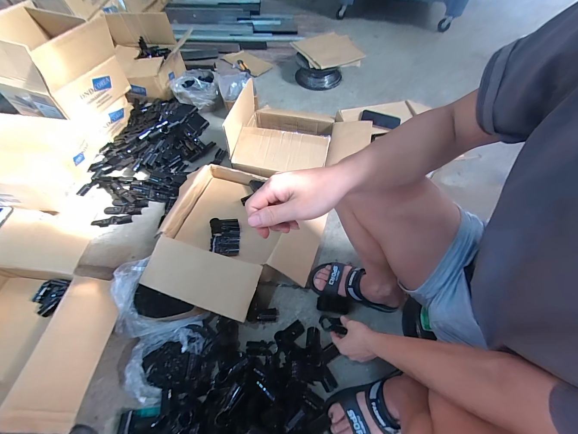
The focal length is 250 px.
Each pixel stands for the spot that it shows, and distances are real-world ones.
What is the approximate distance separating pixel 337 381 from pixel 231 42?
1702 mm

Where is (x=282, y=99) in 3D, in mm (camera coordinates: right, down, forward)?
(-33, -579, 1222)

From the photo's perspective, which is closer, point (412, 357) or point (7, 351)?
point (412, 357)

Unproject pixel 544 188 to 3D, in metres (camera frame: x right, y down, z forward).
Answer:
(0.264, -0.030, 0.257)

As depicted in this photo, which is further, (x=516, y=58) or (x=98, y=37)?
(x=98, y=37)

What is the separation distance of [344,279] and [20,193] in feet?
3.153

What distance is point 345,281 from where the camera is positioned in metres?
0.685

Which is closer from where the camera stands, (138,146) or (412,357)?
(412,357)

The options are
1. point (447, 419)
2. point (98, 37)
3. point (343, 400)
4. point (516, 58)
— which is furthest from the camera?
point (98, 37)

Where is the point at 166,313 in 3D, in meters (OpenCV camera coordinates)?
(-0.338, 0.266, 0.686)

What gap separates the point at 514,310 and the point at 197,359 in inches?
25.04

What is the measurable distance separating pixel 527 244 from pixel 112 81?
1.330m

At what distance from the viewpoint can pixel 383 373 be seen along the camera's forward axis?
61.8 cm

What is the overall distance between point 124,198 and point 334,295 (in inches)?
31.43

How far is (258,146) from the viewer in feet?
2.712

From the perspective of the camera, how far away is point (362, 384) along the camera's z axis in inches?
23.86

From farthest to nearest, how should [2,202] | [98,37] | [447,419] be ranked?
[98,37]
[2,202]
[447,419]

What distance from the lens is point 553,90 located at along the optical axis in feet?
0.810

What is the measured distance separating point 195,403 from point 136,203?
661 millimetres

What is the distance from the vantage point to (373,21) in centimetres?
159.7

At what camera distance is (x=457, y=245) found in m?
0.452

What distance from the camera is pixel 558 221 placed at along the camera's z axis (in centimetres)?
25.0

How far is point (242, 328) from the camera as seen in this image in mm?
691
